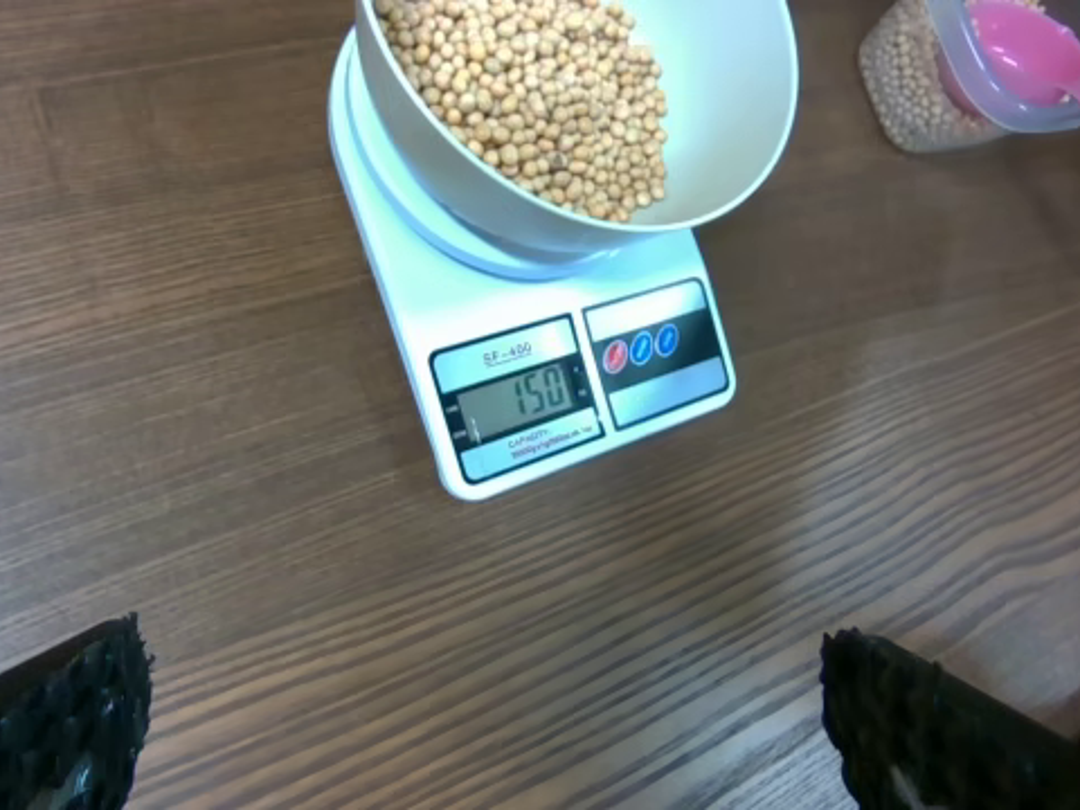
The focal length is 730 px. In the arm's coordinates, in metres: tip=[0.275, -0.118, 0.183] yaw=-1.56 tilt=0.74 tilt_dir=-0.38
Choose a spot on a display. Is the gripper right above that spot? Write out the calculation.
Display: pixel (525, 397)
Spot straight below the gripper: (331, 597)
Error right in the picture ≈ 0.072 m
Error up in the picture ≈ 0.081 m
Picture right, in the arm's axes = (cos(yaw), sin(yaw)) = (cos(-1.56), sin(-1.56)) = (0.011, -1.000)
Picture up, in the arm's axes = (-sin(yaw), cos(yaw)) = (1.000, 0.011)
Move = error right × picture right + error up × picture up = 0.072 × (0.011, -1.000) + 0.081 × (1.000, 0.011) = (0.082, -0.071) m
Target = tip + move = (0.275, -0.118) + (0.082, -0.071) = (0.357, -0.189) m
Distance to move = √(0.082² + (-0.071)²) = 0.108 m
Lined up (within 0.02 m)? 0.108 ≥ 0.02, so no
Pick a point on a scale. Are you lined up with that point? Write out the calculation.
Scale: pixel (563, 363)
Spot straight below the gripper: (331, 597)
Error right in the picture ≈ 0.089 m
Error up in the picture ≈ 0.097 m
Picture right, in the arm's axes = (cos(yaw), sin(yaw)) = (cos(-1.56), sin(-1.56)) = (0.011, -1.000)
Picture up, in the arm's axes = (-sin(yaw), cos(yaw)) = (1.000, 0.011)
Move = error right × picture right + error up × picture up = 0.089 × (0.011, -1.000) + 0.097 × (1.000, 0.011) = (0.098, -0.088) m
Target = tip + move = (0.275, -0.118) + (0.098, -0.088) = (0.373, -0.206) m
Distance to move = √(0.098² + (-0.088)²) = 0.132 m
Lined up (within 0.02 m)? 0.132 ≥ 0.02, so no
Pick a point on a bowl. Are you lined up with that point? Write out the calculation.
Bowl: pixel (723, 43)
Spot straight below the gripper: (331, 597)
Error right in the picture ≈ 0.134 m
Error up in the picture ≈ 0.222 m
Picture right, in the arm's axes = (cos(yaw), sin(yaw)) = (cos(-1.56), sin(-1.56)) = (0.011, -1.000)
Picture up, in the arm's axes = (-sin(yaw), cos(yaw)) = (1.000, 0.011)
Move = error right × picture right + error up × picture up = 0.134 × (0.011, -1.000) + 0.222 × (1.000, 0.011) = (0.223, -0.132) m
Target = tip + move = (0.275, -0.118) + (0.223, -0.132) = (0.498, -0.250) m
Distance to move = √(0.223² + (-0.132)²) = 0.259 m
Lined up (within 0.02 m)? 0.259 ≥ 0.02, so no
